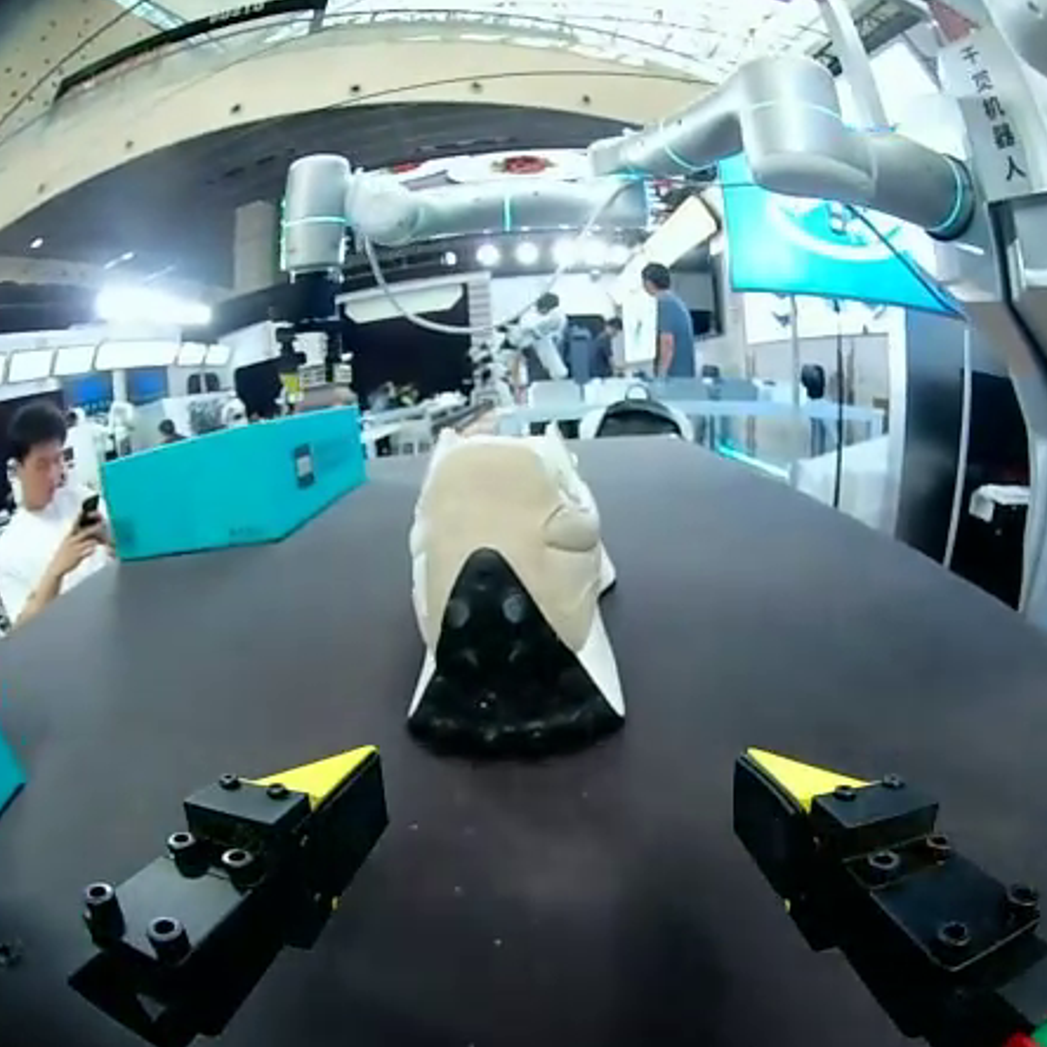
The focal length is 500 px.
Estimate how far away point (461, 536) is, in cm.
17.2
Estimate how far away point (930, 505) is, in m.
1.64
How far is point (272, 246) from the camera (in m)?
4.69
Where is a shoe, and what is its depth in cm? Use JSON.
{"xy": [505, 578], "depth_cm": 16.8}
